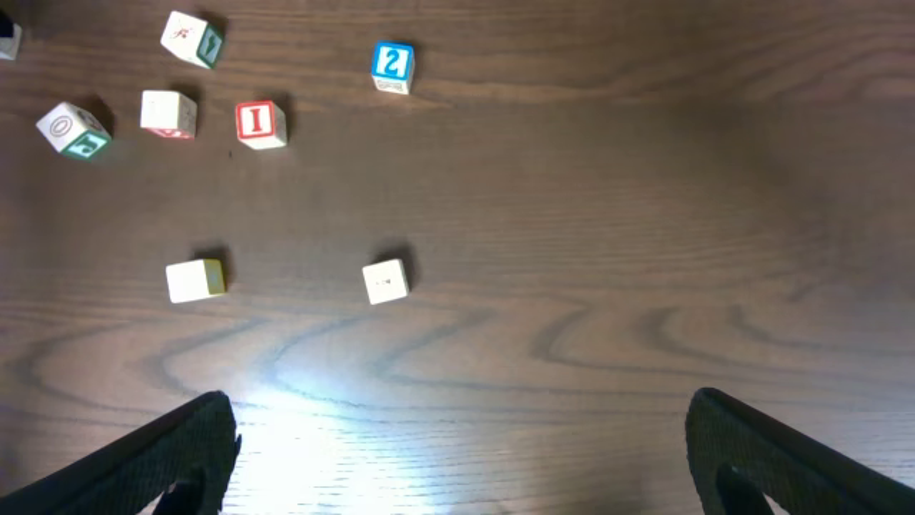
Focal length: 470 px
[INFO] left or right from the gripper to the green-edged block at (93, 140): Left
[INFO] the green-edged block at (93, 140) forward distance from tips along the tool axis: 31.8 cm
